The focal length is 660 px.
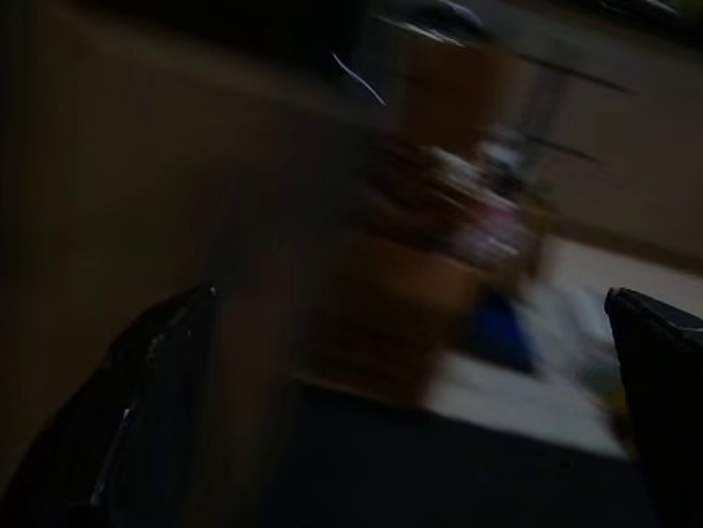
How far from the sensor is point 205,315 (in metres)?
0.102

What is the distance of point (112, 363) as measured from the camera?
3.30 inches

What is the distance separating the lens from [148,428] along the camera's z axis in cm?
8.2

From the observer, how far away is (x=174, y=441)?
0.088 metres

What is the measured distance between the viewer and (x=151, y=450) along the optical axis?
0.081m
